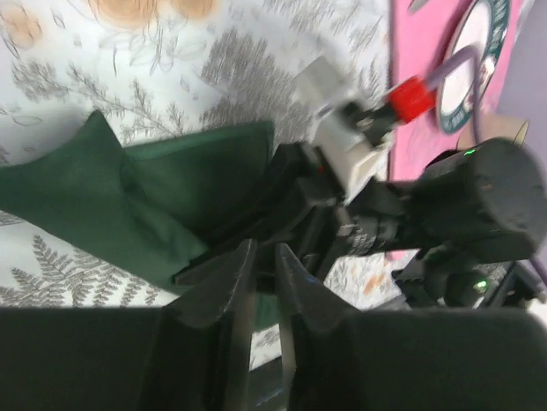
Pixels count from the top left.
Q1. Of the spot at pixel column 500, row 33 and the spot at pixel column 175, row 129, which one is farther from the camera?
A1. It's the spot at pixel column 500, row 33.

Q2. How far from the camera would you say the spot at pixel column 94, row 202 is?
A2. It's 159mm away.

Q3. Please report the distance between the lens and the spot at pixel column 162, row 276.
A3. Around 232mm.

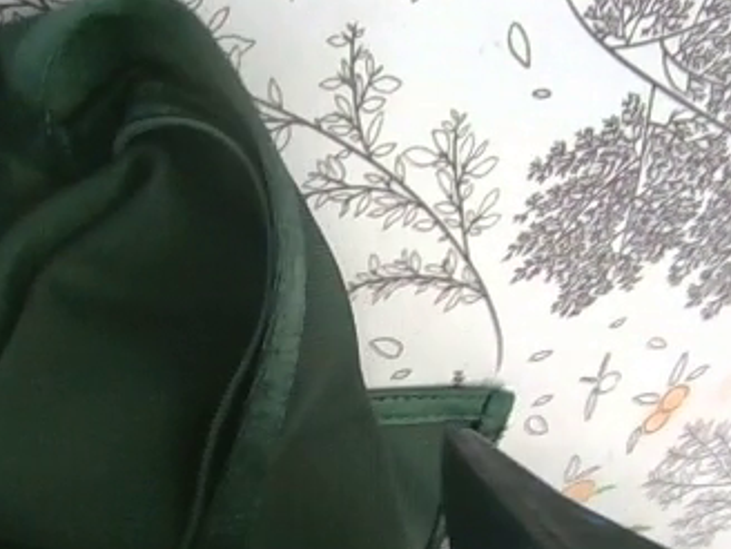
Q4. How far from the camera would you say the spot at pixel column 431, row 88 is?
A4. It's 141mm away.

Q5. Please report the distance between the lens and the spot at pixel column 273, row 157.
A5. Around 108mm.

